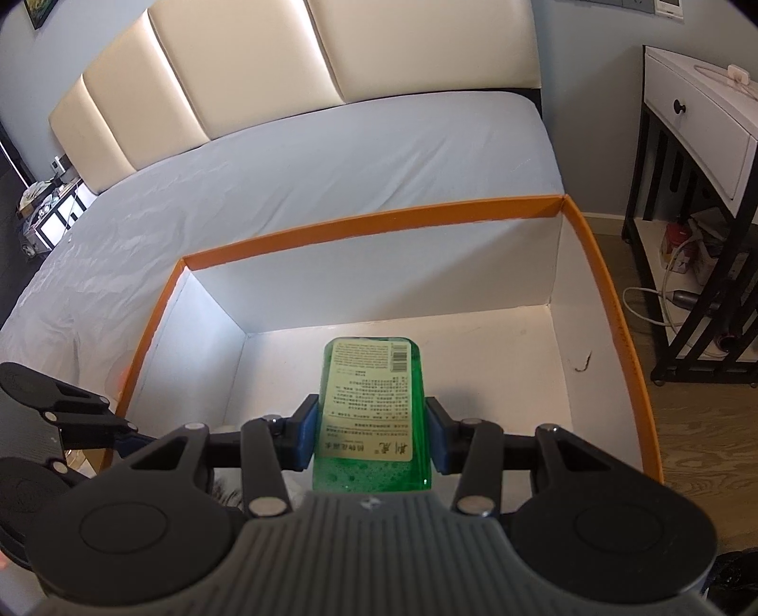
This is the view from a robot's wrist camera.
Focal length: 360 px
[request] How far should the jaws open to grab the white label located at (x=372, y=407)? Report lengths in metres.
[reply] 0.033m.
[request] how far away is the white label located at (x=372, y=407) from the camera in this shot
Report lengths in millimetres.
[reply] 130mm.
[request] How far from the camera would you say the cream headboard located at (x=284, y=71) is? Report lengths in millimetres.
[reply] 710mm.
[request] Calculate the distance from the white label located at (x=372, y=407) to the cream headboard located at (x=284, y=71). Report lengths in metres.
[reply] 0.894m.
